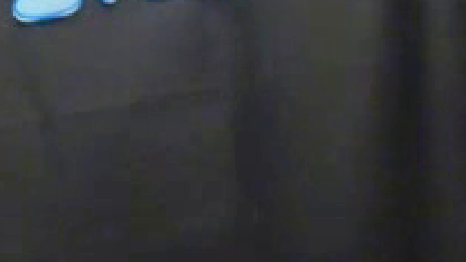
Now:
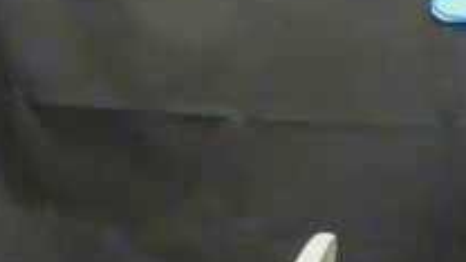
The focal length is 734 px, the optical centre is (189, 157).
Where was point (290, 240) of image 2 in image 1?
out of view
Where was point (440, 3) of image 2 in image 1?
[21, 7]
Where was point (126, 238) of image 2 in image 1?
out of view
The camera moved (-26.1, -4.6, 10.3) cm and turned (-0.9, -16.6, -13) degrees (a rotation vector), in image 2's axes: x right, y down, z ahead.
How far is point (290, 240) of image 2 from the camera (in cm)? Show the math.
Match in image 1: out of view, so can't triangulate
Estimated depth ≈ 108.4 cm
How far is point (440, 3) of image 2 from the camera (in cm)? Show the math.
Match in image 1: (21, 7)
Lens distortion: too large to triangulate
Estimated depth ≈ 107.0 cm
